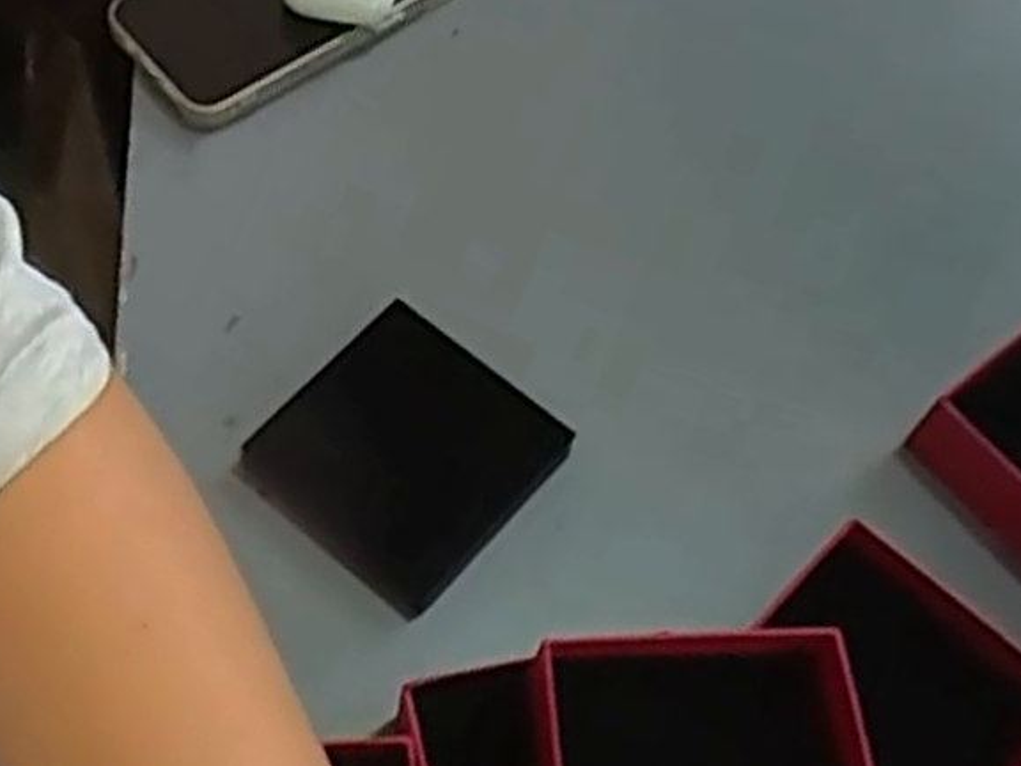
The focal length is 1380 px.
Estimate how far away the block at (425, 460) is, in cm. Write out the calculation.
Edges: (486, 364), (320, 547)
True span ~ 8.6 cm
Span in pixels = sqrt((486 - 320)**2 + (547 - 364)**2) = 247 px
Distance from the camera = focal length * true span / span in pixels = 1380 * 8.6 / 247 = 48.0 cm
